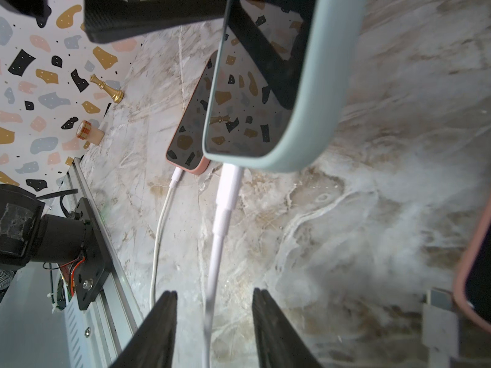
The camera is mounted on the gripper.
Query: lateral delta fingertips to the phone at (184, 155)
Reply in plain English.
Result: Roughly 3.7 centimetres left.
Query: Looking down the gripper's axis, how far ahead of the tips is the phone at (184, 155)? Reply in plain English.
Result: Looks like 15.9 centimetres.
